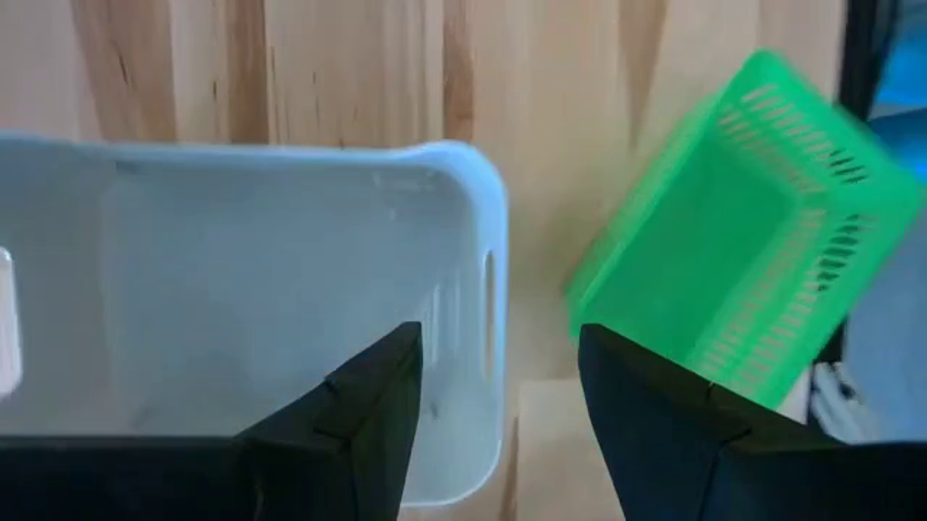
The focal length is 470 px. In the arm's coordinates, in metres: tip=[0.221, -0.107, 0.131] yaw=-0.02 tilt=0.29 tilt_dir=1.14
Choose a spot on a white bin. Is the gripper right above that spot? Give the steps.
White bin: at (223, 262)
Going straight down, the gripper lands at: (454, 276)
Gap right in the image ≈ -0.120 m
Gap up in the image ≈ 0.009 m
Image right, in the arm's axes = (cos(yaw), sin(yaw)) = (cos(-0.02), sin(-0.02)) = (1.000, -0.020)
Image up, in the arm's axes = (-sin(yaw), cos(yaw)) = (0.020, 1.000)
Move = gap right × image right + gap up × image up = -0.120 × (1.000, -0.020) + 0.009 × (0.020, 1.000) = (-0.120, 0.011) m
Target = tip + move = (0.221, -0.107) + (-0.120, 0.011) = (0.101, -0.096) m
Distance to move = √((-0.120)² + 0.011²) = 0.121 m
Lined up (within 0.02 m)? 0.121 ≥ 0.02, so no
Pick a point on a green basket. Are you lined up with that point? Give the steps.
Green basket: at (748, 239)
Going straight down, the gripper lands at: (454, 276)
Gap right in the image ≈ 0.171 m
Gap up in the image ≈ 0.019 m
Image right, in the arm's axes = (cos(yaw), sin(yaw)) = (cos(-0.02), sin(-0.02)) = (1.000, -0.020)
Image up, in the arm's axes = (-sin(yaw), cos(yaw)) = (0.020, 1.000)
Move = gap right × image right + gap up × image up = 0.171 × (1.000, -0.020) + 0.019 × (0.020, 1.000) = (0.171, 0.016) m
Target = tip + move = (0.221, -0.107) + (0.171, 0.016) = (0.392, -0.091) m
Distance to move = √(0.171² + 0.016²) = 0.172 m
Lined up (within 0.02 m)? 0.172 ≥ 0.02, so no
